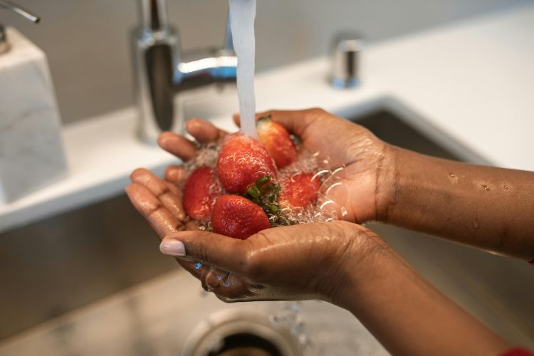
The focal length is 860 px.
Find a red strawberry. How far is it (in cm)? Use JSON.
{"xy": [243, 163], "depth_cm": 53.0}
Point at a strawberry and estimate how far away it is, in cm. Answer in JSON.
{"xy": [238, 217], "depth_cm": 50.3}
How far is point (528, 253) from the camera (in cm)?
53.4
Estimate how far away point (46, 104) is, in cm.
57.3
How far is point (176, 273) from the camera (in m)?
0.710
